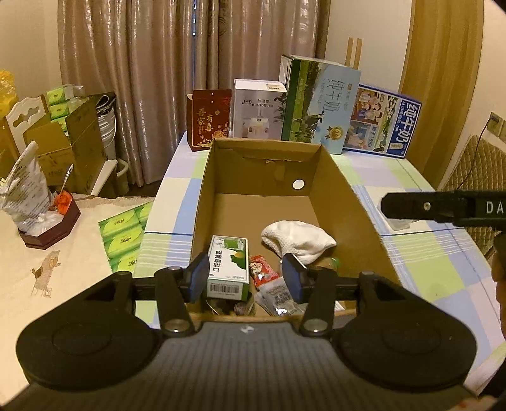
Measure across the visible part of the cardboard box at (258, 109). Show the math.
True size ≈ 13.0 cm
Endpoints: (233, 108), (283, 110)
Size in the image = √((283 - 233)² + (110 - 108)²) = 50 px
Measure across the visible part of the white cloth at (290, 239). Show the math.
True size ≈ 10.7 cm
Endpoints: (262, 231), (326, 249)
Size in the image = √((326 - 262)² + (249 - 231)²) = 66 px
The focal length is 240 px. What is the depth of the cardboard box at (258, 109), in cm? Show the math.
Distance = focal length · true size / size in the image = 240 · 13.0 / 50 = 62.4 cm
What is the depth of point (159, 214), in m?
0.443
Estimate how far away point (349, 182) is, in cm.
58.1
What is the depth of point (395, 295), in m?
0.072
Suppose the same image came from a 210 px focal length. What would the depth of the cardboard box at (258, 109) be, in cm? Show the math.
Distance = focal length · true size / size in the image = 210 · 13.0 / 50 = 54.6 cm
